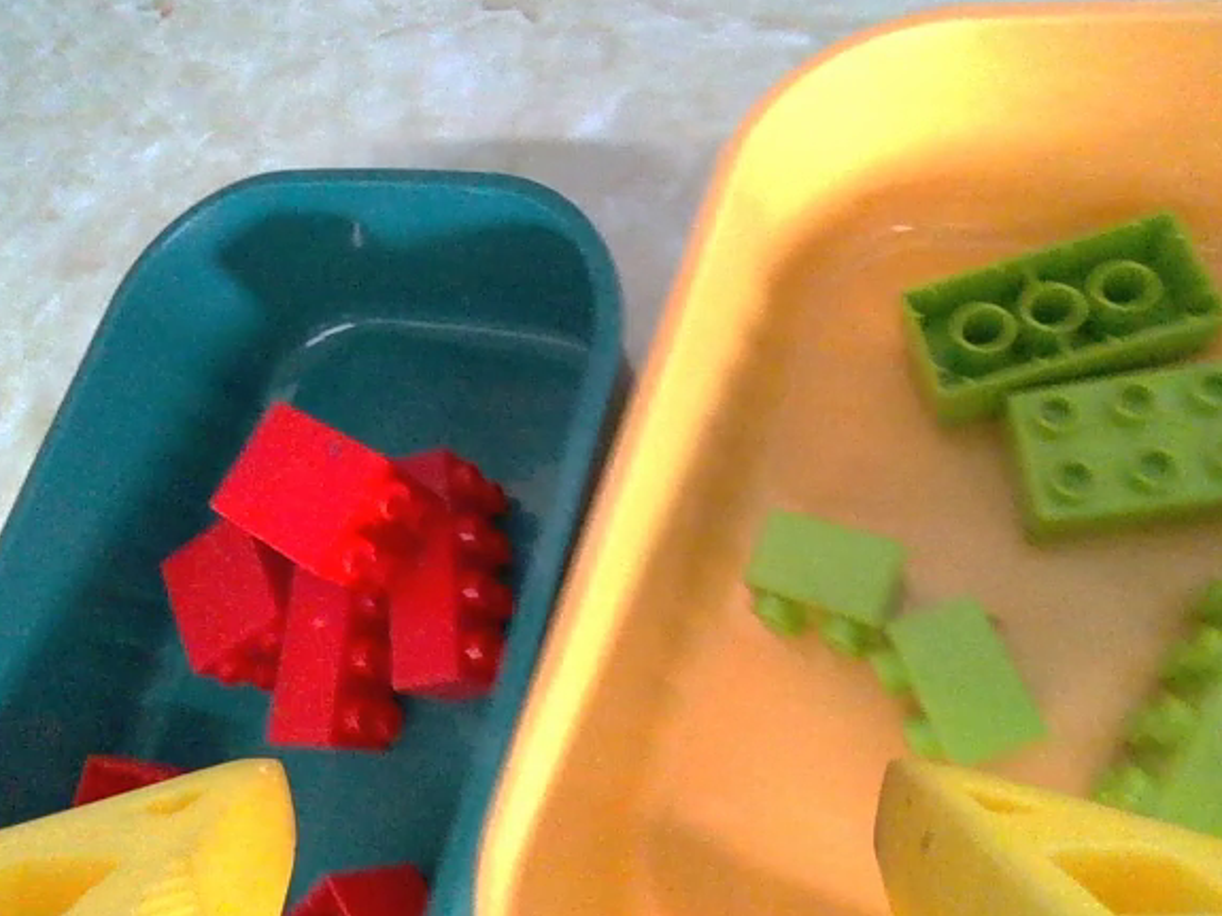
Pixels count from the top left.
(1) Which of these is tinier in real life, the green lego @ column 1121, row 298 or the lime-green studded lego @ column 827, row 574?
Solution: the lime-green studded lego
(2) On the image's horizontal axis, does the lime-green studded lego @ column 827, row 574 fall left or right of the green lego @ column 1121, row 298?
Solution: left
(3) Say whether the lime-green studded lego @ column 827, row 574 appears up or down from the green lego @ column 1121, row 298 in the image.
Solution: down
